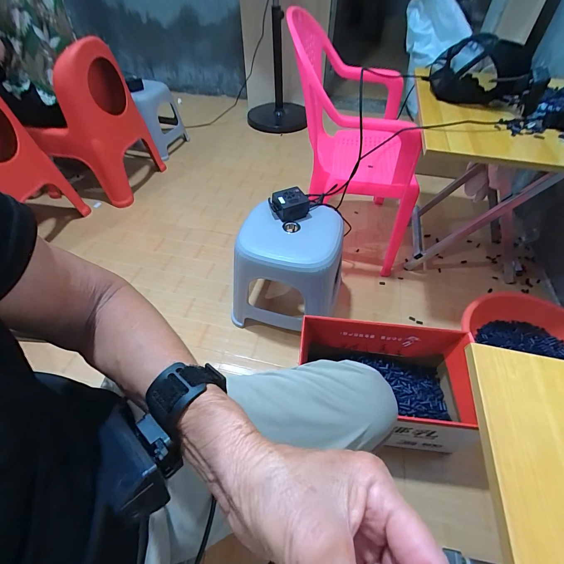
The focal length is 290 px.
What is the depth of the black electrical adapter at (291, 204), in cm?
78.0
